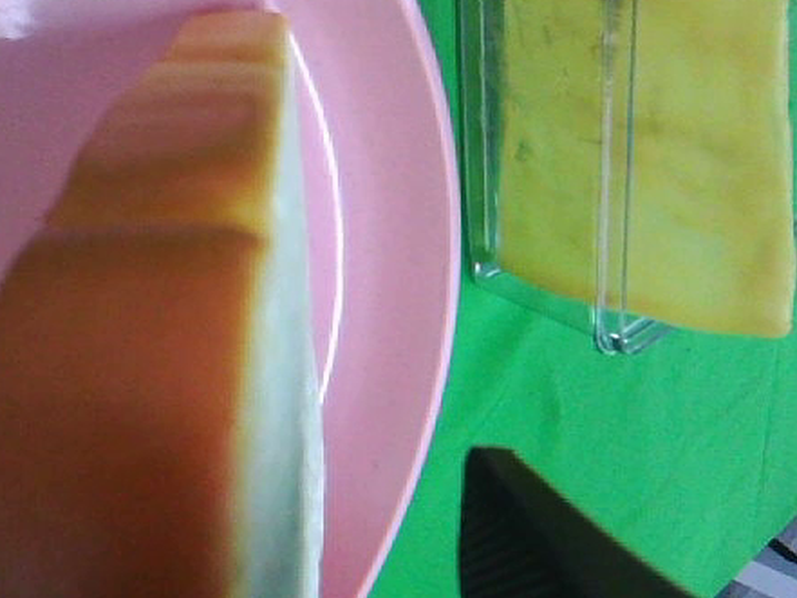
Which side of the bread slice near column 136, row 595 is the cheese near column 705, row 242 on, left or right? Answer: right
A robot reported the bread slice near column 136, row 595 as the less distant object compared with the cheese near column 705, row 242. Was that report accurate? Answer: yes
Copying the photo's arrangement of the cheese near column 705, row 242 and the bread slice near column 136, row 595 onto a shelf, which side would the cheese near column 705, row 242 occupy, right or left? Answer: right
If the cheese near column 705, row 242 and the bread slice near column 136, row 595 swapped places, would the cheese near column 705, row 242 look bigger to the camera afterward? Answer: yes
